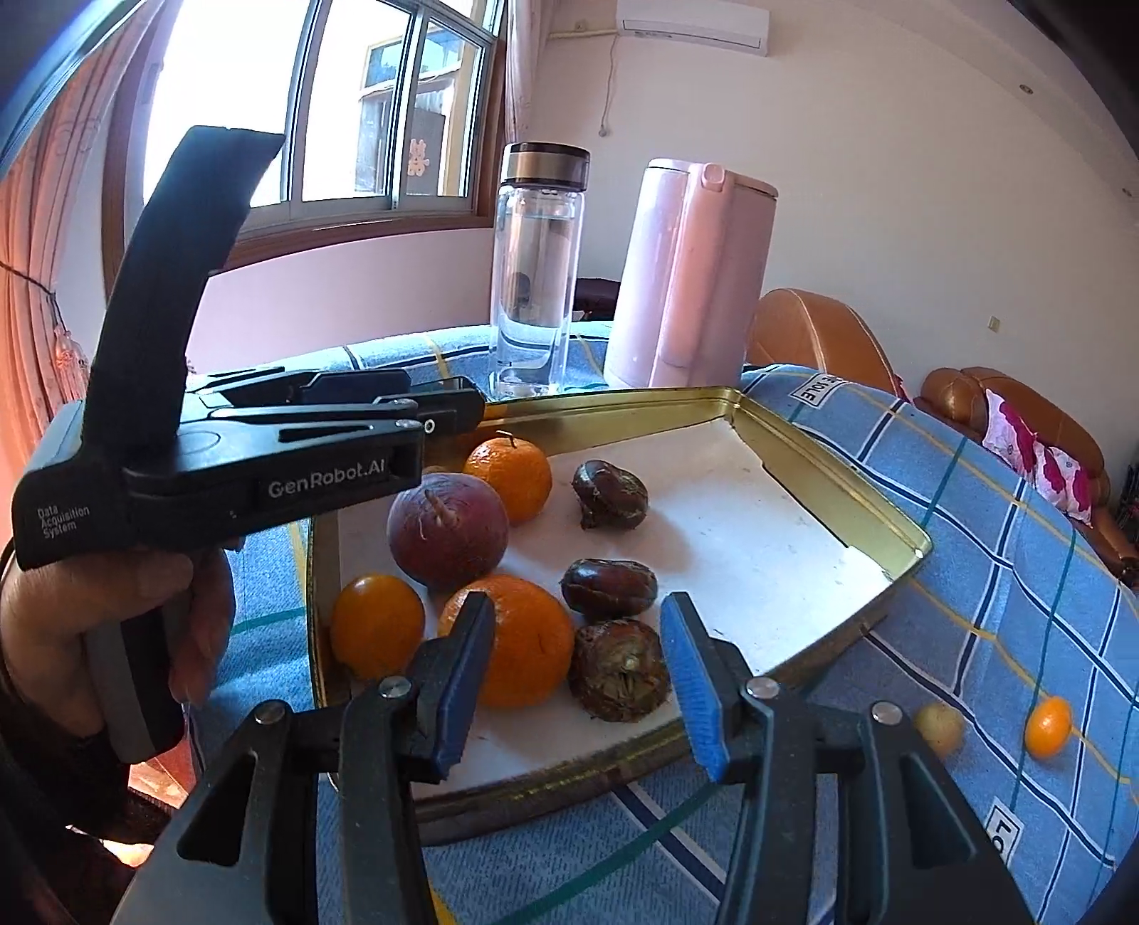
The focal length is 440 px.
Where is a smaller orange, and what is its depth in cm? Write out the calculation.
Location: (507, 464)
Edge pixels: (484, 441), (543, 506)
Span in the image = √((543 − 484)² + (506 − 441)²) = 88 px
Real span ≈ 4.5 cm
Distance = focal length × real span / span in the image = 440 × 4.5 / 88 = 22.5 cm
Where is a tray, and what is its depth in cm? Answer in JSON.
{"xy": [792, 534], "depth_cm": 24.6}
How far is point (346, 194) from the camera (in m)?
1.115
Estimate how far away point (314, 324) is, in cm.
109.3
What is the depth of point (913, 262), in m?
1.618
